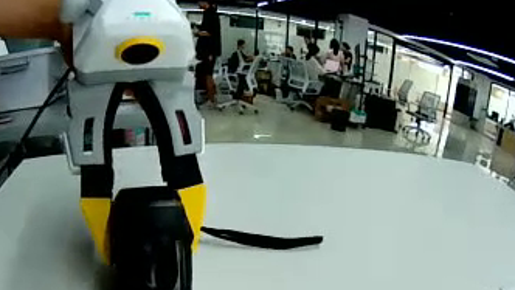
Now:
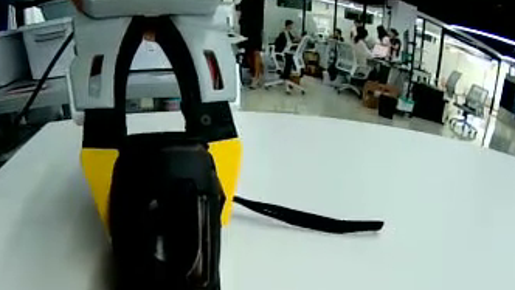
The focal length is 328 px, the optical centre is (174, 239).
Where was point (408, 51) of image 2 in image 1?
[360, 65]
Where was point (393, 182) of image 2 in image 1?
[335, 201]
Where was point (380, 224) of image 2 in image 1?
[322, 238]
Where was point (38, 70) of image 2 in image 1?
[2, 103]
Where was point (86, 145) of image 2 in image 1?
[84, 194]
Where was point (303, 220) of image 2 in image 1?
[254, 241]
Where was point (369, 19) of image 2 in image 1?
[322, 34]
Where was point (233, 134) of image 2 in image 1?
[199, 180]
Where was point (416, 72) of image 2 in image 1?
[368, 84]
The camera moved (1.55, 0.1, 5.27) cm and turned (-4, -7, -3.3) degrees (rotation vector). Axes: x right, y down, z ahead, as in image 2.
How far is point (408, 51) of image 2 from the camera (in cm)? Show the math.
In image 1: (360, 65)
Lens distortion: too large to triangulate
Depth by eye ≈ 341.6 cm
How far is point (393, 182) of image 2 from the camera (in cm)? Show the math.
In image 1: (335, 201)
Lens distortion: too large to triangulate
Depth by eye ≈ 29.3 cm
